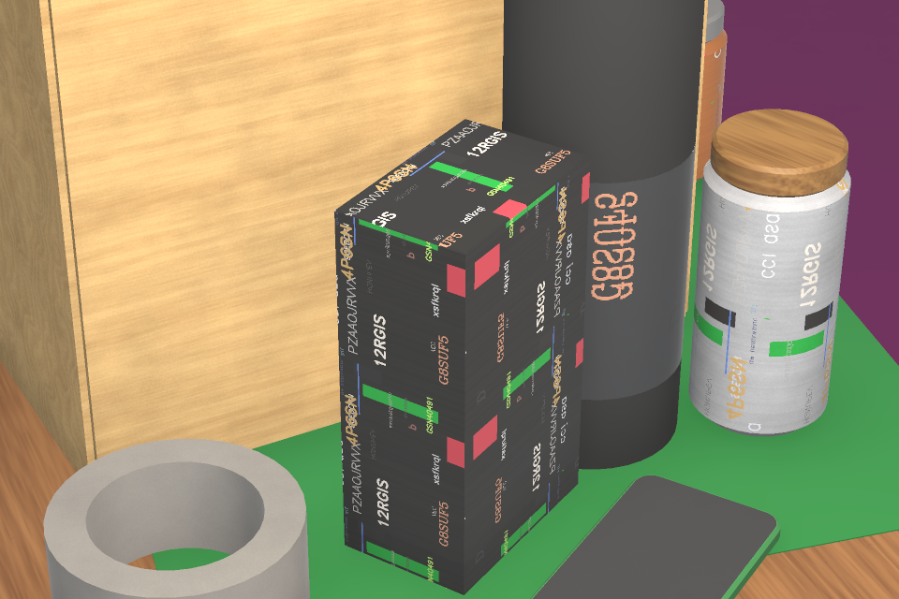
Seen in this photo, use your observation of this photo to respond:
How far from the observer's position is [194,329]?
3.378 feet

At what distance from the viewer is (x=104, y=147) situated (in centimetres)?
96.1

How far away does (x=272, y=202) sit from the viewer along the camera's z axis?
1017mm

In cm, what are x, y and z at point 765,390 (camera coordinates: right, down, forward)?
(15.0, 4.3, 106.7)

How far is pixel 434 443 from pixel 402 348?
4.5 centimetres

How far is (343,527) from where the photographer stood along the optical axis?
1.03 metres

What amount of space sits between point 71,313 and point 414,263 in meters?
0.18

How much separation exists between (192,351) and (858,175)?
204.6 centimetres

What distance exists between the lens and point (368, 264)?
0.93 metres

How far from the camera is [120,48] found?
942 mm

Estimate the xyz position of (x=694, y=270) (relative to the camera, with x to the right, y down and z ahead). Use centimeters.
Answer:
(13.3, -1.6, 122.0)

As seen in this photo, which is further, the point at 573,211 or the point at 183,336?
the point at 183,336

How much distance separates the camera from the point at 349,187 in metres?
1.03

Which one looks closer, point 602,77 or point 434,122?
point 602,77

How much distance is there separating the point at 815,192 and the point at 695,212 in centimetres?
25.9

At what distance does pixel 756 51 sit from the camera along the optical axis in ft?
10.77

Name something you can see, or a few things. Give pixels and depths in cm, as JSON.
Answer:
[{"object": "jar", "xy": [769, 270], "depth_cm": 103.2}]

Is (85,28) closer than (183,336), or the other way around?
(85,28)
